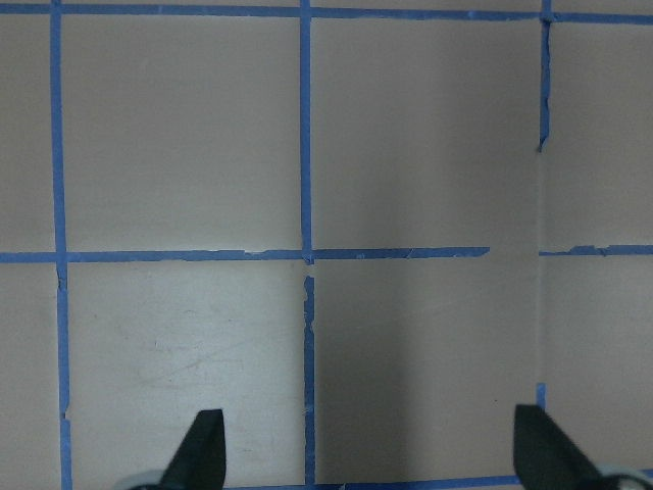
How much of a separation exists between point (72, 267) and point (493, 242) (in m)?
0.418

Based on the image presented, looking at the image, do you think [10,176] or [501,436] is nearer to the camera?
[10,176]

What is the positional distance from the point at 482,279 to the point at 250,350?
0.245 metres

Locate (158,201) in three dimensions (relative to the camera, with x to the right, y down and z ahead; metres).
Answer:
(-0.167, -0.044, 0.463)

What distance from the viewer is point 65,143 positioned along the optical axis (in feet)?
1.496

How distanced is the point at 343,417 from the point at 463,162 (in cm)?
28.5

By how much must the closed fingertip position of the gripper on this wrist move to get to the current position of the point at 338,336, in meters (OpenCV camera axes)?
(-0.003, 0.033, 0.317)

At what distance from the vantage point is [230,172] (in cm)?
46.6

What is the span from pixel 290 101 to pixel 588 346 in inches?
15.59

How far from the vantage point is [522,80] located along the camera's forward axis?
480 millimetres

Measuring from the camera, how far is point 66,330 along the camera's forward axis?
18.18 inches

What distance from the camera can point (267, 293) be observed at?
0.472m

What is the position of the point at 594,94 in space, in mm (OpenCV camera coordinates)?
(272, -157, 484)

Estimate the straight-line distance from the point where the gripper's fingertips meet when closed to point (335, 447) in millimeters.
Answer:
352

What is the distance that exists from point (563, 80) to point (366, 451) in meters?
0.429

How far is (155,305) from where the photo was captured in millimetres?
466

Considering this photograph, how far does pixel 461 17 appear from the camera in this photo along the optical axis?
474 mm

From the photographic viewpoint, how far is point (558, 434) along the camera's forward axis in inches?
4.88

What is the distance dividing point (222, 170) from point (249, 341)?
0.171m

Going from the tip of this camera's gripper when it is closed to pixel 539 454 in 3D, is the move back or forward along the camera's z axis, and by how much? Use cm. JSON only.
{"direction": "back", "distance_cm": 3.3}

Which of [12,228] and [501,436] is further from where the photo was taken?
[501,436]

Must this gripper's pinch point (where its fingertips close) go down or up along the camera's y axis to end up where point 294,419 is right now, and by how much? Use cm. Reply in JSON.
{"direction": "down", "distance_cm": 11.6}

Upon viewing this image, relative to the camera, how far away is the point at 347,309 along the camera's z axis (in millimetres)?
477

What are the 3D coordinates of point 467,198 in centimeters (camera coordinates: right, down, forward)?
(14.1, -4.9, 48.0)
